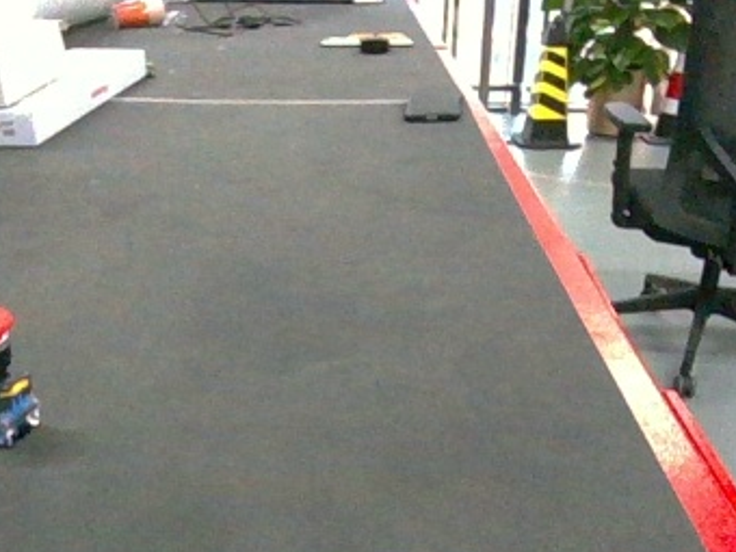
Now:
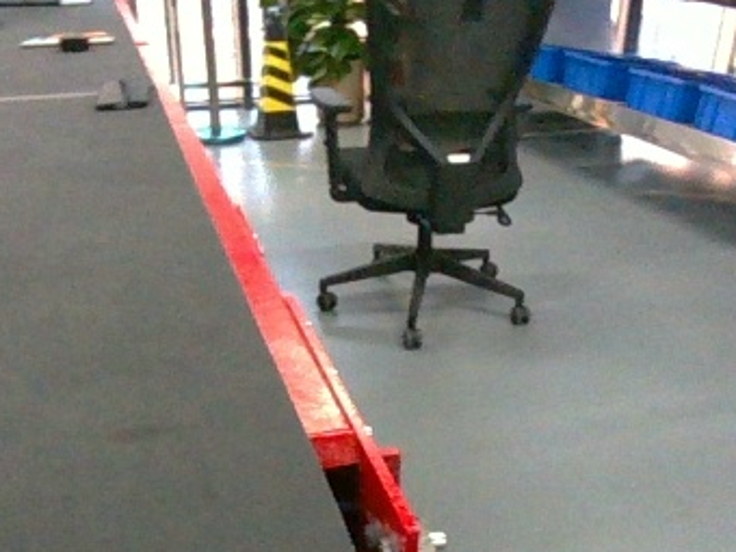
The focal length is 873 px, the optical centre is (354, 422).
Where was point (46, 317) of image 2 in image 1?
[379, 380]
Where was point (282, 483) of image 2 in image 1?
out of view
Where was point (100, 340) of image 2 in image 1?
[445, 423]
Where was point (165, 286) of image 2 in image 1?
[511, 355]
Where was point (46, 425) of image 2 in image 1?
[396, 542]
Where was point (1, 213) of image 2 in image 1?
[317, 237]
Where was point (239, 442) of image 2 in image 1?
out of view
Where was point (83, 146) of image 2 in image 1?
[396, 163]
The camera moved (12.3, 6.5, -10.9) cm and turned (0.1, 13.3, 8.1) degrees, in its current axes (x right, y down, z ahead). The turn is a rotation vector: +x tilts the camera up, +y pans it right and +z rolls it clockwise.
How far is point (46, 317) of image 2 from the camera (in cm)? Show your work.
Match in image 1: (379, 380)
Lens distortion: small
Corrected for the turn = (379, 380) rotated by (-0.1, -13.3, -8.1) degrees = (168, 392)
Shift in x = 168 - 46 = 122 px
Pixels from centre = 168 - 354 = -186 px
Depth = (focal length * move right - pixels from centre * move ahead) / shift = (873 * 12.3 - (-186) * (-10.9)) / 122 = (10737.9 - 2027.4) / 122 = 8710.5 / 122 = 71.4 cm
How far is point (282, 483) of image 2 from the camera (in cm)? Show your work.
Match in image 1: out of view, so can't triangulate
Depth: about 50.5 cm
